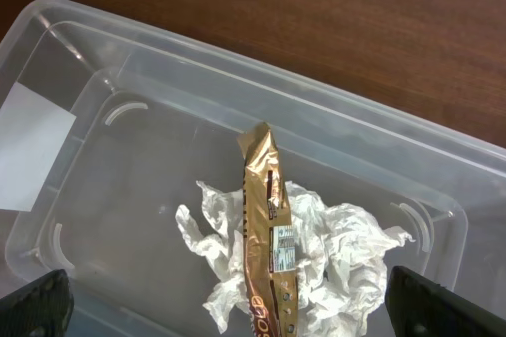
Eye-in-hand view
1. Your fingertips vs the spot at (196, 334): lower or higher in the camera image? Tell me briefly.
In the camera image, the fingertips appear higher than the spot at (196, 334).
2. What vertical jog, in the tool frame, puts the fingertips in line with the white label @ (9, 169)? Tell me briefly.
Move the gripper 2.2 cm down.
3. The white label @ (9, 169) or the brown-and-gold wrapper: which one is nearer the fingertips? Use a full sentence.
The hand is nearer to either the white label @ (9, 169) or the brown-and-gold wrapper, and that one is the brown-and-gold wrapper.
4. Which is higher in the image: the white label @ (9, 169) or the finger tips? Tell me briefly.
In the image, the white label @ (9, 169) appears higher than the finger tips.
